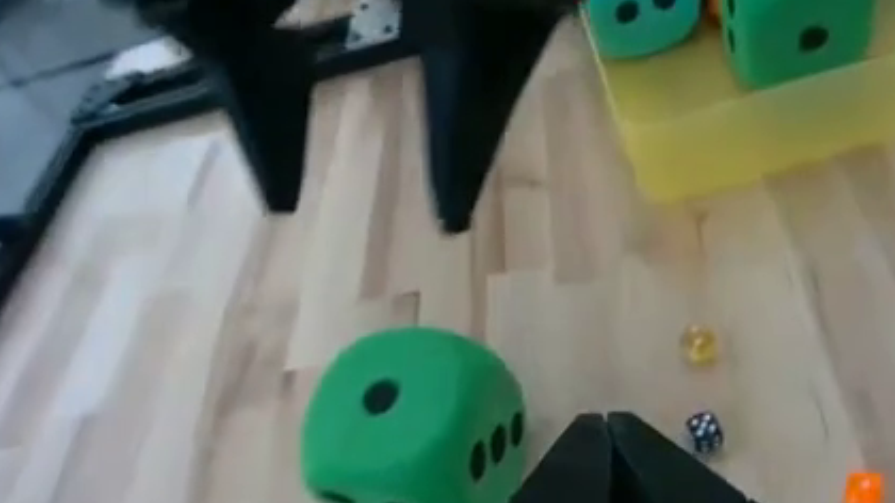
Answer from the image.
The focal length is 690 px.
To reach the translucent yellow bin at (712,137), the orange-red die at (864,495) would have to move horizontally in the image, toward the left.
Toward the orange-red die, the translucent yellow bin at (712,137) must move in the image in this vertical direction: down.
